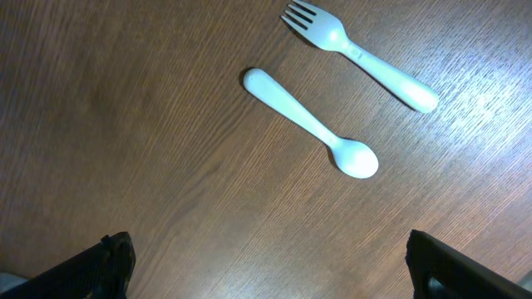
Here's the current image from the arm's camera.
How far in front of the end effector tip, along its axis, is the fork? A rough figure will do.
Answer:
Approx. 17 cm
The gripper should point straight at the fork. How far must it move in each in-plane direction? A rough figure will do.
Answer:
Right: 4 cm, up: 7 cm
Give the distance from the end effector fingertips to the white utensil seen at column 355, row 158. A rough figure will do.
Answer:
Approx. 19 cm
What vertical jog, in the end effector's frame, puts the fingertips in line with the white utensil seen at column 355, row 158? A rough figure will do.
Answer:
Down: 4 cm
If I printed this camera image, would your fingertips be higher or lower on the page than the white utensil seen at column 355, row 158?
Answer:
Lower
